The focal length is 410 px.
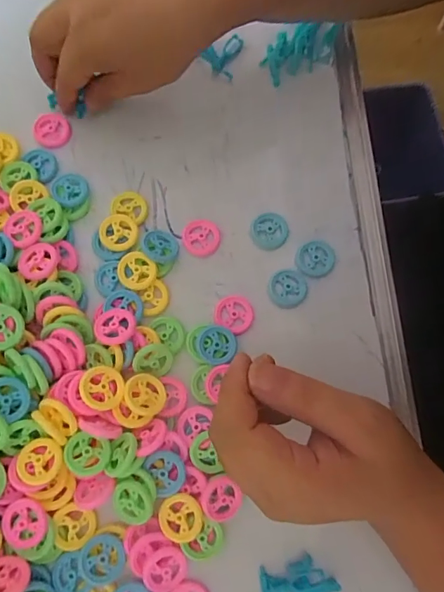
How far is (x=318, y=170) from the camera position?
0.354 m

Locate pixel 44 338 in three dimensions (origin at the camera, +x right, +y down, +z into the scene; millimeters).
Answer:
(-123, 31, 276)

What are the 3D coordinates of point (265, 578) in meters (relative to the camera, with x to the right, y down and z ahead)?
(0.029, 0.189, 0.257)

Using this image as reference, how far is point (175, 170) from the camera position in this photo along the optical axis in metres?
0.353

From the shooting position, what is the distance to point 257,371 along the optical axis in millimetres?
195

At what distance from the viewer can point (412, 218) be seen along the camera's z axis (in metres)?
0.527

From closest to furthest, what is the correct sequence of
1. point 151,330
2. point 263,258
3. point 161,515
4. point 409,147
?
point 161,515, point 151,330, point 263,258, point 409,147

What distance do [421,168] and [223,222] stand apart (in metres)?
0.668

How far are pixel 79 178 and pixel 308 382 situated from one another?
246 mm

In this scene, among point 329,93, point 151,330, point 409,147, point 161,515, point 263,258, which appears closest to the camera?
point 161,515

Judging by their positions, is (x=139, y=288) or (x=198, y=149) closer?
(x=139, y=288)

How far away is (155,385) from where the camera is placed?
0.282 metres

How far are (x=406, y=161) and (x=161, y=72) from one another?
0.667 meters

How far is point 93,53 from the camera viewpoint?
0.933 feet

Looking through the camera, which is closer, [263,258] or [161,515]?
[161,515]

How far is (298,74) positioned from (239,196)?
5.20 inches

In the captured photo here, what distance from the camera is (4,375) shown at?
0.258 meters

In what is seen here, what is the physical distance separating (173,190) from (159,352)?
5.36 inches

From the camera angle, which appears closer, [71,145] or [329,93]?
[71,145]

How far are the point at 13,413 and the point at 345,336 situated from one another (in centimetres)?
24.6

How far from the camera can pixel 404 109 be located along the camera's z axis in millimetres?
778

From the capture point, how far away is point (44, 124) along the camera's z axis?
0.350 meters

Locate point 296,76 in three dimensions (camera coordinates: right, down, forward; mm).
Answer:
(64, -189, 388)
